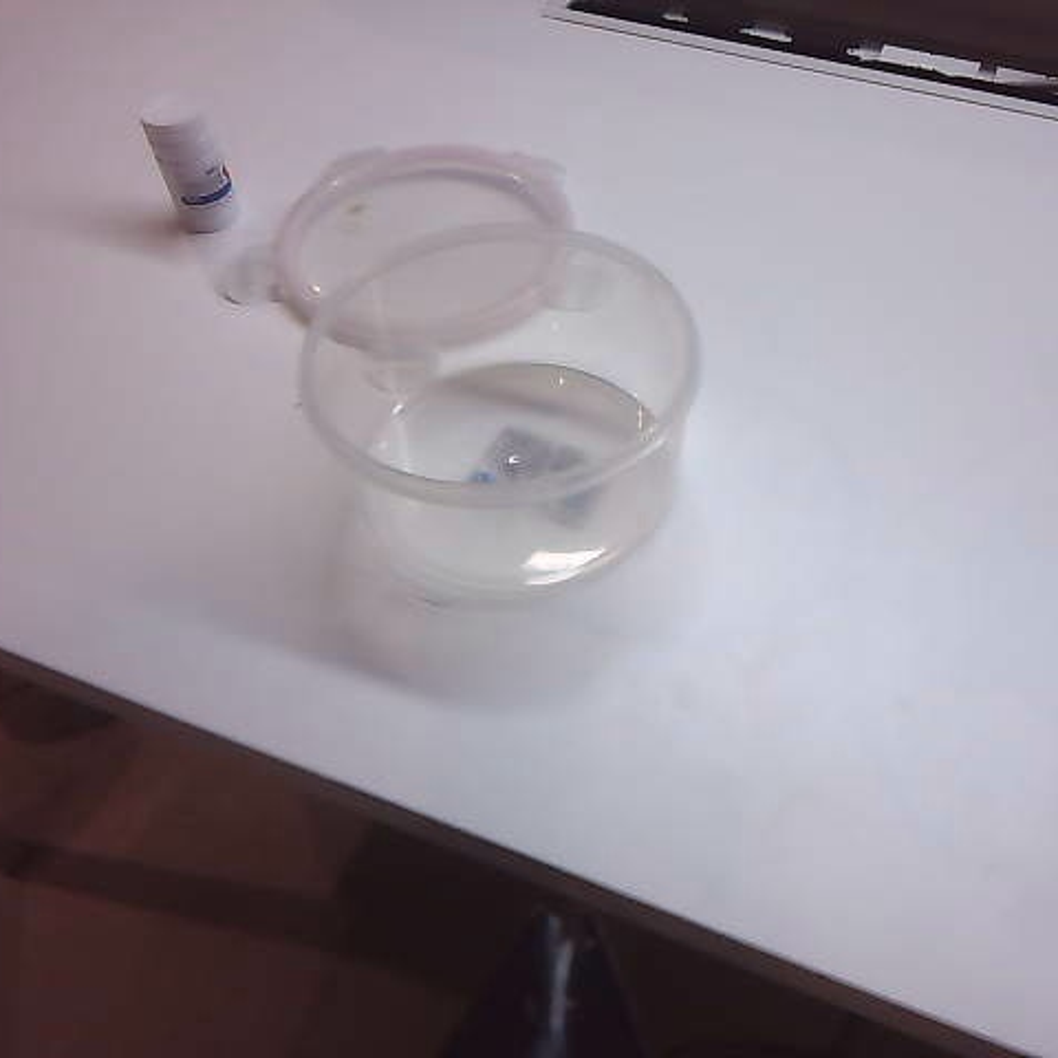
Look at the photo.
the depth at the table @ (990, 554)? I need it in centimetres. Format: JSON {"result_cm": 42.5}
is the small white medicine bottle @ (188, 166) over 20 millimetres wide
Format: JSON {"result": true}
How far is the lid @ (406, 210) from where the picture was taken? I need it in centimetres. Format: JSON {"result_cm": 57.2}
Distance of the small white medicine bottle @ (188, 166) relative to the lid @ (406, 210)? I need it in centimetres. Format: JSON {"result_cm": 11.3}
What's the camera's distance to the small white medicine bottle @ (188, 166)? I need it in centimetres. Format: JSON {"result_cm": 52.5}
